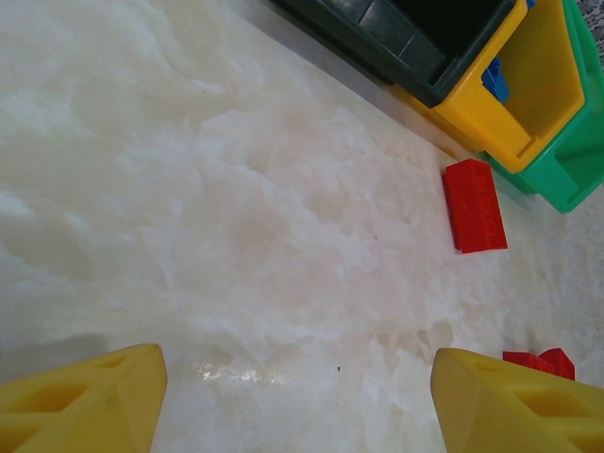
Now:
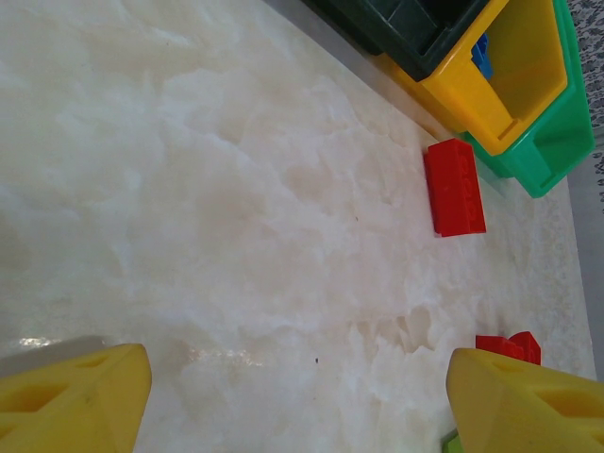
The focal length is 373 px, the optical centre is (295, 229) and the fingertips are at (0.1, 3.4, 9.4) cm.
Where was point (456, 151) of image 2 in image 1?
[472, 170]
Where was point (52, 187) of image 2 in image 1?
[113, 215]
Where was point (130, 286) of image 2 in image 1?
[174, 297]
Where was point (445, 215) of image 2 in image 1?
[464, 232]
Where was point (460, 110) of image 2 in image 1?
[474, 132]
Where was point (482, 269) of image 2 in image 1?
[508, 285]
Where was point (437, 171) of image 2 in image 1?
[455, 190]
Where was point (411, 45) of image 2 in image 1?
[421, 76]
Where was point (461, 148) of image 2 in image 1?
[477, 167]
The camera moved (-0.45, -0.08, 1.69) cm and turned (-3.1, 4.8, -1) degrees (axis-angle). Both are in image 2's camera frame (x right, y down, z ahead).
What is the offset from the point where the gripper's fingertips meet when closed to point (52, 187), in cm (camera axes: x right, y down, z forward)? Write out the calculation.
Same point in image 1: (113, 215)
Lens distortion: small
Without the rotation = (113, 215) rotated by (3.1, -4.8, 1) degrees = (72, 190)
Disparity in x = 72 - 52 = 20 px
Pixels from centre = 72 - 295 = -223 px
Depth = (focal length · move right - pixels from centre · move ahead) / disparity = (373 · (-0.45) - (-223) · 1.69) / 20 = (-167.85 - (-376.87)) / 20 = 209.02 / 20 = 10.5 cm
Right of the camera = (x - centre x) · depth / focal length = (52 - 295) · 10.5 / 373 = -6.8 cm
Down from the camera = (y - centre y) · depth / focal length = (187 - 229) · 10.5 / 373 = -1.2 cm
Offset = (right, down, depth) - fingertips = (-6.8, -1.2, 10.5) - (0.1, 3.4, 9.4) = (-6.9, -4.6, 1.1) cm
Would the fingertips close on that exact spot? no
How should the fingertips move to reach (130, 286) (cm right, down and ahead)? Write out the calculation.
Same point in image 1: (174, 297)
Lens distortion: small
Without the rotation = (174, 297) rotated by (3.1, -4.8, 1) degrees = (139, 276)
Disparity in y = 276 - 286 = -10 px
Pixels from centre = 276 - 229 = 47 px
Depth = (focal length · move down - pixels from centre · move ahead) / disparity = (373 · (-0.08) - 47 · 1.69) / (-10) = (-29.84 - 79.43) / (-10) = -109.27 / (-10) = 10.9 cm
Right of the camera = (x - centre x) · depth / focal length = (130 - 295) · 10.9 / 373 = -4.8 cm
Down from the camera = (y - centre y) · depth / focal length = (286 - 229) · 10.9 / 373 = 1.7 cm
Offset = (right, down, depth) - fingertips = (-4.8, 1.7, 10.9) - (0.1, 3.4, 9.4) = (-4.9, -1.7, 1.5) cm
Would the fingertips close on that exact spot? no
